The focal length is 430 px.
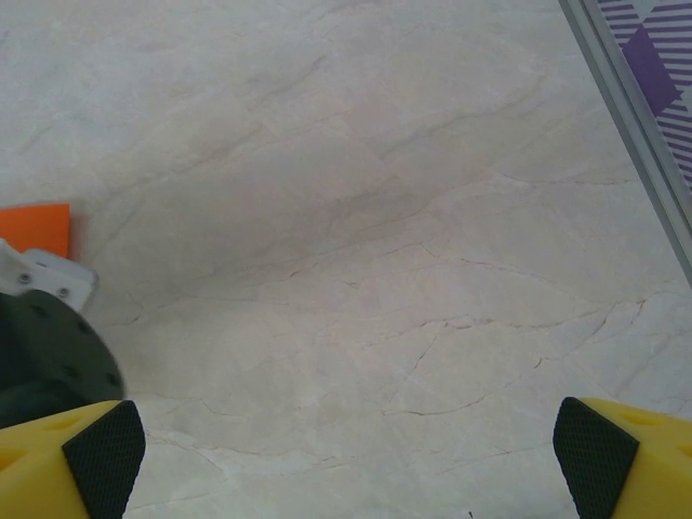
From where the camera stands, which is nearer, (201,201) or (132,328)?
(132,328)

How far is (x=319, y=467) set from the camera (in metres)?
0.312

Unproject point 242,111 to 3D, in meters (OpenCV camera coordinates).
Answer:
(-0.094, -0.143, 0.407)

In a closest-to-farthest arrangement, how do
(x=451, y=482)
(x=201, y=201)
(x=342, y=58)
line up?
(x=451, y=482), (x=201, y=201), (x=342, y=58)

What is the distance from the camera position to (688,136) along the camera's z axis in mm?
400

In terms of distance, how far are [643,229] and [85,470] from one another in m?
0.402

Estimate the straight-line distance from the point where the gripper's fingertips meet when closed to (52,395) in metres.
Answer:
0.105

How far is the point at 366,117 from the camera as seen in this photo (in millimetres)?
394

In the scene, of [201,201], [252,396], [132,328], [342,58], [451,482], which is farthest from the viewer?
[342,58]

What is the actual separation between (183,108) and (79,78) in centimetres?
12.4

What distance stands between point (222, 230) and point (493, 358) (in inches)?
9.75

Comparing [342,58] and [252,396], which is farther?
[342,58]

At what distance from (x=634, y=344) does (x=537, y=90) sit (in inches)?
9.25

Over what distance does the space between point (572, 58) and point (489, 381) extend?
0.310 meters

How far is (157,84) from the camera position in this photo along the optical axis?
424mm

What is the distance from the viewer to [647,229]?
343 mm

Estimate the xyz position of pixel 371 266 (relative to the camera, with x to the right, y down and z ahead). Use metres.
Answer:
(0.025, 0.005, 0.353)

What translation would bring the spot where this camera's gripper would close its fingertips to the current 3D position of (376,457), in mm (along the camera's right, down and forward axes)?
(25, 110, 218)

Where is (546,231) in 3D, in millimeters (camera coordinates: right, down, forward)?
(170, -24, 350)

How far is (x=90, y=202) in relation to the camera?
0.391 metres

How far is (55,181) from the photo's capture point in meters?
0.401

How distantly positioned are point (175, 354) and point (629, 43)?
54.7 cm

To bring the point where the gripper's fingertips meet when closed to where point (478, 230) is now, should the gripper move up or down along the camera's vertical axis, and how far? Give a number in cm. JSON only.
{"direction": "up", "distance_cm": 6.0}

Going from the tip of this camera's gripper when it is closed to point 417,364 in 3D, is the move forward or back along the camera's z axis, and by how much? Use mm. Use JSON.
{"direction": "forward", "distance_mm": 235}

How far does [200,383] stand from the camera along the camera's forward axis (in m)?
0.336

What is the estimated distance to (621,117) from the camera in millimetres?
375
